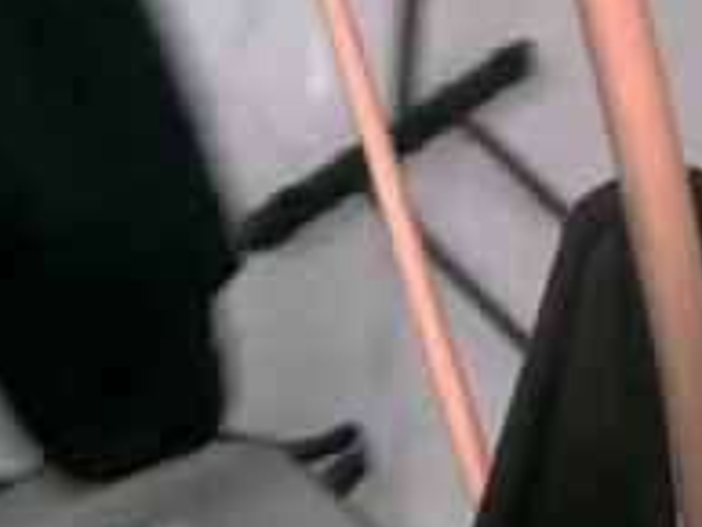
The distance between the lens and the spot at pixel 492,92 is 135.0 centimeters.
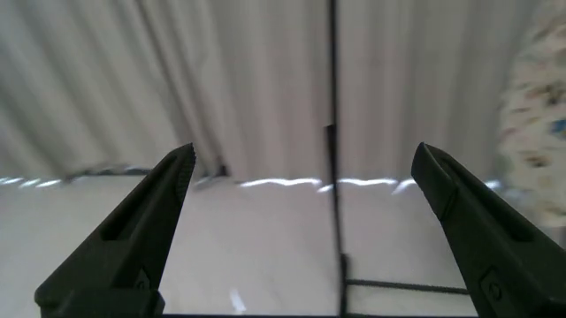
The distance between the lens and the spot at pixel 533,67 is 58.1 centimeters.
